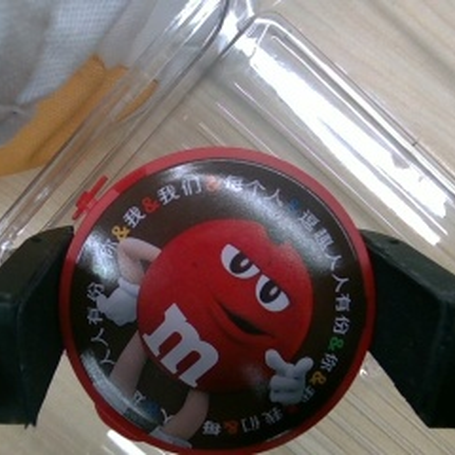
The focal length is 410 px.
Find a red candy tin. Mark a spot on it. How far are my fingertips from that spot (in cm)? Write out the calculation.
Where the fingertips would meet: at (204, 258), depth ≈ 11.2 cm
Red candy tin: at (217, 308), depth ≈ 6.8 cm
Ahead = object depth - fingertip depth = 6.8 - 11.2 = -4.4 cm
Right of the fingertips ≈ -0.1 cm
Down from the fingertips ≈ 0.5 cm
Distance = √(ahead² + right² + down²) = √((-4.4)² + (-0.1)² + 0.5²) = 4.4 cm
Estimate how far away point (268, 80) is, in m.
0.159
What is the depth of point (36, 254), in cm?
7.7
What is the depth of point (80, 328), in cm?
7.0
